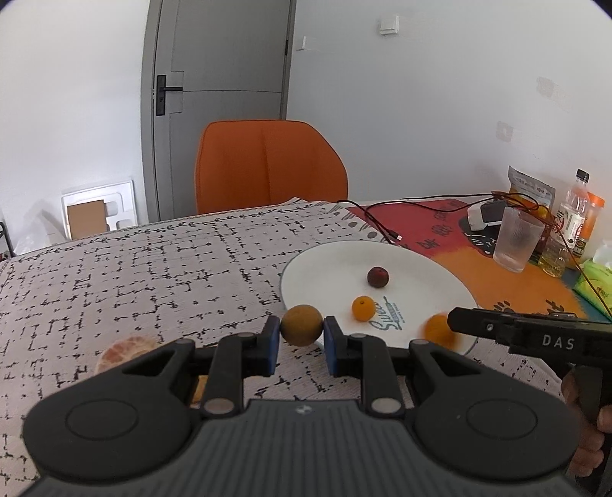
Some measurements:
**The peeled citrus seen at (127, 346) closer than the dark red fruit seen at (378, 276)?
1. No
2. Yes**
2.

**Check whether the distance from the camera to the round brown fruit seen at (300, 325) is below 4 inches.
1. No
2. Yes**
1.

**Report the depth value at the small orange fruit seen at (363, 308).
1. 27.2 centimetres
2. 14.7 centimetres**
1.

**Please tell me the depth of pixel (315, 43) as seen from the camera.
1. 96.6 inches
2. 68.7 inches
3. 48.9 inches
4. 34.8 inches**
3.

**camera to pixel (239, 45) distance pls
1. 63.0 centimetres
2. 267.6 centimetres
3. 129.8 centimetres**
3.

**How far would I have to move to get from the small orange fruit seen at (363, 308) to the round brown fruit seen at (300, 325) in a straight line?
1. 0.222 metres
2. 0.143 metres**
2.

